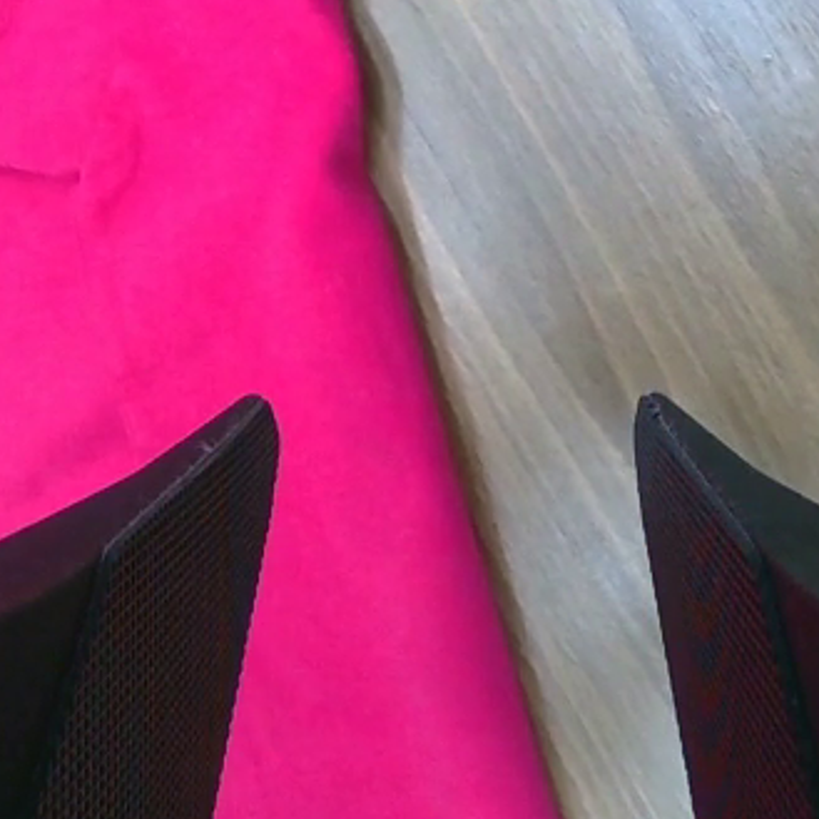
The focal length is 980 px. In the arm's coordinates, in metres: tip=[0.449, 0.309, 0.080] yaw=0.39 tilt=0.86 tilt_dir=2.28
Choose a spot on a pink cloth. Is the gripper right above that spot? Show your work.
Pink cloth: pixel (31, 202)
Going straight down, the gripper lands at: (558, 363)
Error right in the picture ≈ -0.135 m
Error up in the picture ≈ 0.035 m
Picture right, in the arm's axes = (cos(yaw), sin(yaw)) = (cos(0.39), sin(0.39)) = (0.925, 0.380)
Picture up, in the arm's axes = (-sin(yaw), cos(yaw)) = (-0.380, 0.925)
Move = error right × picture right + error up × picture up = -0.135 × (0.925, 0.380) + 0.035 × (-0.380, 0.925) = (-0.138, -0.019) m
New position = tip + move = (0.449, 0.309) + (-0.138, -0.019) = (0.311, 0.290) m
Length of the move = √((-0.138)² + (-0.019)²) = 0.139 m
Lined up (within 0.02 m)? 0.139 ≥ 0.02, so no
